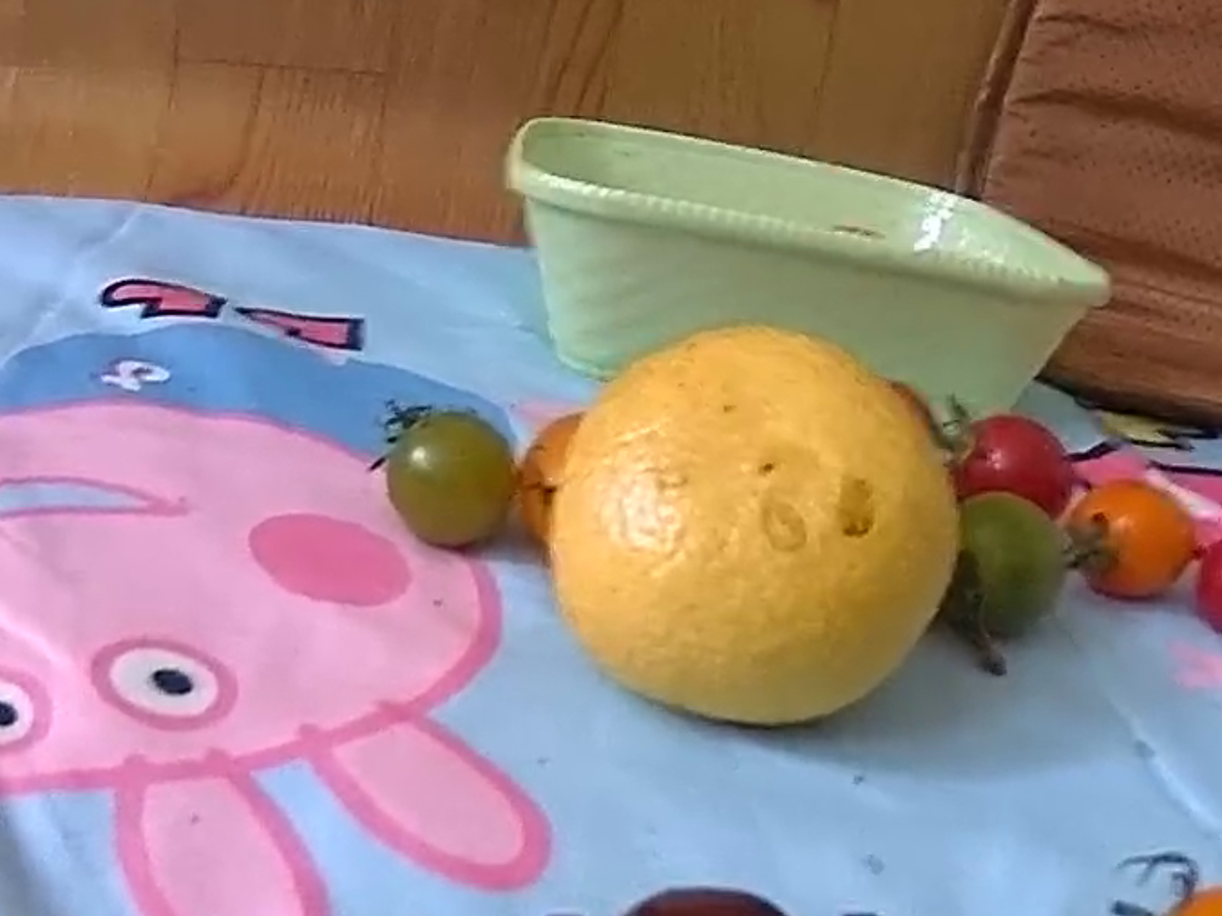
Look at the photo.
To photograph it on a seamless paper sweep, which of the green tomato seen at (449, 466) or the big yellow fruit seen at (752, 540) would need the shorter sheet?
the green tomato
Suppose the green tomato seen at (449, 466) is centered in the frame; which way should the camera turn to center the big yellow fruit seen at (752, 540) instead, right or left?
right
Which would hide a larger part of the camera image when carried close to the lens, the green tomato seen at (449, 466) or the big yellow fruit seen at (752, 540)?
the big yellow fruit
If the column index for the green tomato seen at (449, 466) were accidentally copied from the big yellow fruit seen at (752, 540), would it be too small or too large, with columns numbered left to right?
too large
